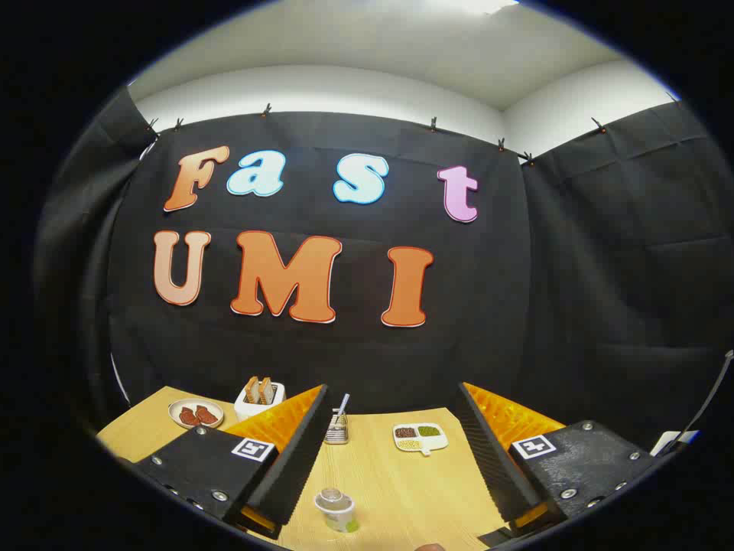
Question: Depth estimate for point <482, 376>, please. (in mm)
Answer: 840 mm.

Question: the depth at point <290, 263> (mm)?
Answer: 788 mm.

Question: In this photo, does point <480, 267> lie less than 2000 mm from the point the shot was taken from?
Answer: Yes.

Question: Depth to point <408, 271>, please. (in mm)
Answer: 846 mm.

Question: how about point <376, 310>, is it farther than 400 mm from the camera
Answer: Yes.

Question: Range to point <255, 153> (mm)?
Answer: 825 mm.

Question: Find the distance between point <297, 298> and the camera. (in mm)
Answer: 781 mm.

